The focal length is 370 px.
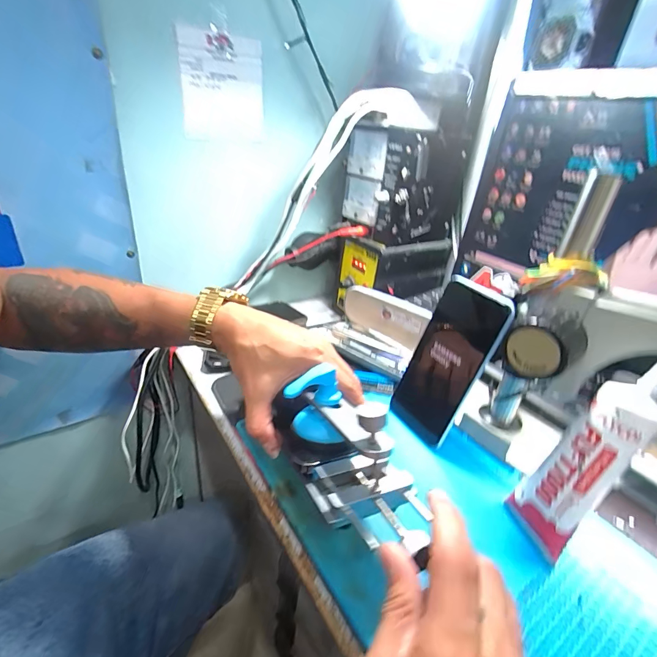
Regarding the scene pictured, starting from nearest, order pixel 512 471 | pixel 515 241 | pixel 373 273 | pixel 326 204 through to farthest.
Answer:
pixel 512 471, pixel 515 241, pixel 373 273, pixel 326 204

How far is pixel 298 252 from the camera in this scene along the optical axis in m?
0.545

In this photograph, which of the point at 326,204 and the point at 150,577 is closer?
the point at 150,577

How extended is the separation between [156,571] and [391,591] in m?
0.386

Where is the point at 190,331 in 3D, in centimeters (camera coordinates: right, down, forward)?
(-12.4, 0.3, 33.3)

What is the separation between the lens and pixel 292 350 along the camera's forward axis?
313 mm

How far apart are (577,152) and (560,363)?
273mm

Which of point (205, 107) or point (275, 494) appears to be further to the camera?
point (205, 107)

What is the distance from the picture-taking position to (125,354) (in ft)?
1.687

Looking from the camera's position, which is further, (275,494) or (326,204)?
(326,204)

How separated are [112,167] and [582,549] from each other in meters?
0.585

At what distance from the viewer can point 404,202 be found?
49.3 centimetres

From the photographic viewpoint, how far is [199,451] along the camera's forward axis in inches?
25.72

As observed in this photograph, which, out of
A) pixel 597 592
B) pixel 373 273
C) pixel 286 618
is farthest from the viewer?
pixel 286 618

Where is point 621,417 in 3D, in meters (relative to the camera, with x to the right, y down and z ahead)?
(0.196, 0.059, 0.247)

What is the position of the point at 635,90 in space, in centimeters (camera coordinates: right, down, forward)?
(30.0, -23.3, 36.1)

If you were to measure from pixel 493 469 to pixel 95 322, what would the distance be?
1.326ft

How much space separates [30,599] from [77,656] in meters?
0.080

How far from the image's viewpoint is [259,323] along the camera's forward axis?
33.4cm

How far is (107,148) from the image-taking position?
0.400 meters

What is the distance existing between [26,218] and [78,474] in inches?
15.86

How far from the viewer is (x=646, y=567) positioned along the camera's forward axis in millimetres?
291

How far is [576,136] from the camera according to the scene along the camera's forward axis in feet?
1.313
